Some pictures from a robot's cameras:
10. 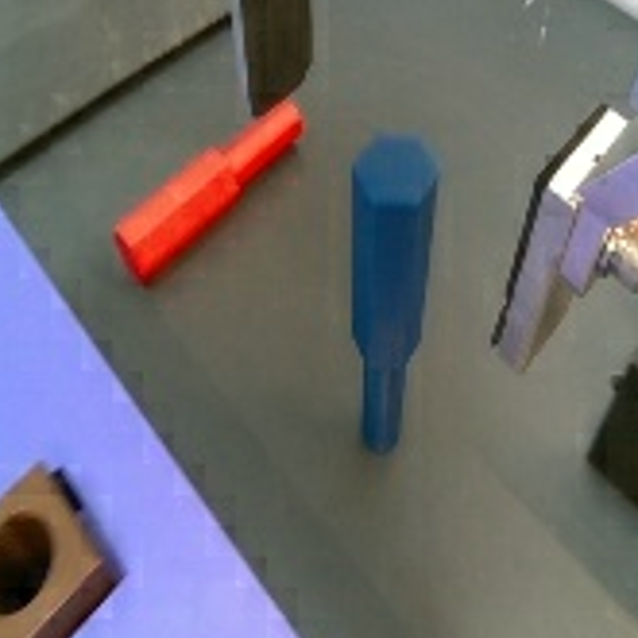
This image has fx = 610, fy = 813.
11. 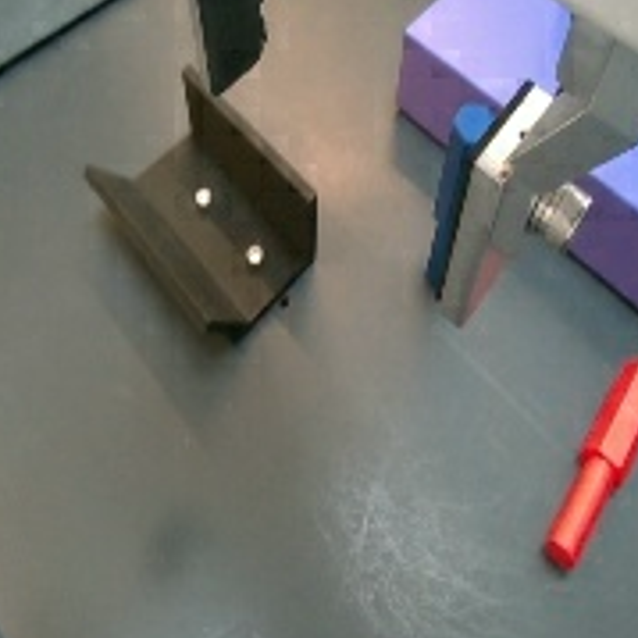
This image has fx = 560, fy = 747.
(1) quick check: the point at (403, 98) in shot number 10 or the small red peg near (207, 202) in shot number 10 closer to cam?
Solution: the small red peg near (207, 202) in shot number 10
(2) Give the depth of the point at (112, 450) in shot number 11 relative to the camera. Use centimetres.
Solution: Its depth is about 30.4 cm.
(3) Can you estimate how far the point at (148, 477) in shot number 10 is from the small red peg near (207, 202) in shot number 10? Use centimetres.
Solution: Estimated: 13.0 cm.
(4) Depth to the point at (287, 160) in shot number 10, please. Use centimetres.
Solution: It's 31.0 cm away.
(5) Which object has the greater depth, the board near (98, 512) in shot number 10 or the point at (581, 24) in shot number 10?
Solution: Looks like the point at (581, 24) in shot number 10.
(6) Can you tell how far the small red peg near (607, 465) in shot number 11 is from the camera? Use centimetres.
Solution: Depth: 29.0 cm.
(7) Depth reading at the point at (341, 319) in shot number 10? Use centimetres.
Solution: Estimated at 26.0 cm.
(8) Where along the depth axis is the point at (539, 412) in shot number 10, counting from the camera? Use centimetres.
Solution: It's about 23.4 cm away.
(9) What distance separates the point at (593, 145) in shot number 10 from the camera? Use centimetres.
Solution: About 10.5 cm from the camera.
